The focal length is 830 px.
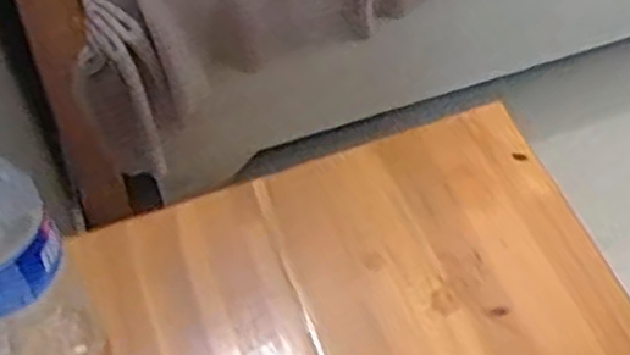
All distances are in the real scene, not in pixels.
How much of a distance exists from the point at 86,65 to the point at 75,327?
469 mm

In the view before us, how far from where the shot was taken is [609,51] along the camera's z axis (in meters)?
1.42

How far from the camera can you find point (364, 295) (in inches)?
22.92

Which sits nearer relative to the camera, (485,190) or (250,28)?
(485,190)

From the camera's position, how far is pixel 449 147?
641 mm

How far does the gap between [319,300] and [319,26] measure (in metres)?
0.53

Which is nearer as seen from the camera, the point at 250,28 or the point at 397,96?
the point at 250,28

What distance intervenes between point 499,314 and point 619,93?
986 millimetres

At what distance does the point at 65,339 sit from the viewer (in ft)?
1.80

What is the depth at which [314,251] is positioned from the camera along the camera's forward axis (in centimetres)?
60.6

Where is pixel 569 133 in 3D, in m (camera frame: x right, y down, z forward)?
(0.442, -0.076, 1.416)

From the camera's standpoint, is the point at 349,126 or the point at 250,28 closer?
the point at 250,28

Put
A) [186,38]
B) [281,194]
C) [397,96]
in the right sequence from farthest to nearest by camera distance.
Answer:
[397,96], [186,38], [281,194]

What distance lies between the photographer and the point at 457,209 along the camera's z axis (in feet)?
2.06

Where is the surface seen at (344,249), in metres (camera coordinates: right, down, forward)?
(0.022, 0.053, 0.610)

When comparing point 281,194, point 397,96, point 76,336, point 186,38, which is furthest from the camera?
point 397,96

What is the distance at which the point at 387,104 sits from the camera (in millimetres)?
1304

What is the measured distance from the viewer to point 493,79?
1342 millimetres

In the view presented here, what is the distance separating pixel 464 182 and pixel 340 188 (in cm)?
9.6

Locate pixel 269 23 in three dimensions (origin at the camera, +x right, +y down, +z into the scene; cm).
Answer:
(-5.7, -19.0, 102.1)

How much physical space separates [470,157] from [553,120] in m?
0.83

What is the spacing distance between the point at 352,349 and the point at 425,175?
152 mm

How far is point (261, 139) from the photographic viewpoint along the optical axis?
123.4 centimetres
